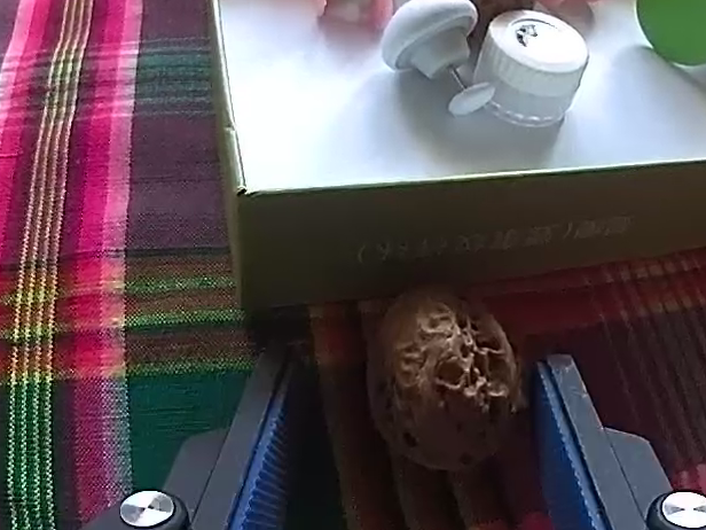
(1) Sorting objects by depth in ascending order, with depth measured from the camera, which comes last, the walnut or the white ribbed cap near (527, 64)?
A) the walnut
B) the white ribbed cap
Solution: B
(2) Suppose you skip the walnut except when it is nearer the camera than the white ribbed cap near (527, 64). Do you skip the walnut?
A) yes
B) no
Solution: B
